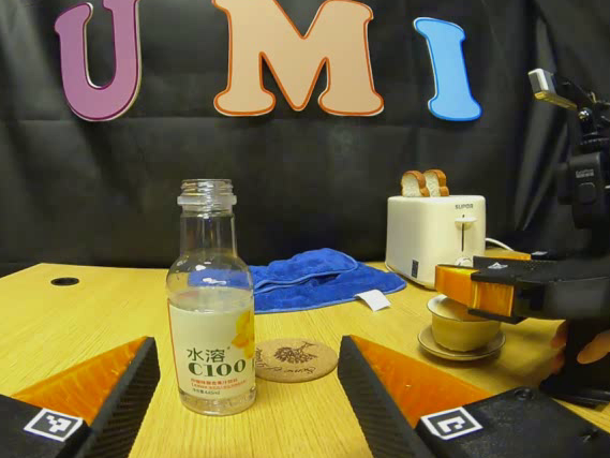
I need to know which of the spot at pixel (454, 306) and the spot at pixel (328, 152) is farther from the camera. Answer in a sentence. That would be the spot at pixel (328, 152).
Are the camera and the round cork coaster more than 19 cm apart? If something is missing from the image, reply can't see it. yep
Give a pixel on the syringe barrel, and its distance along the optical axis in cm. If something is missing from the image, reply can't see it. can't see it
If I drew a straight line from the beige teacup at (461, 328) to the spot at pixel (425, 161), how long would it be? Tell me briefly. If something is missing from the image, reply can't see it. 50 cm
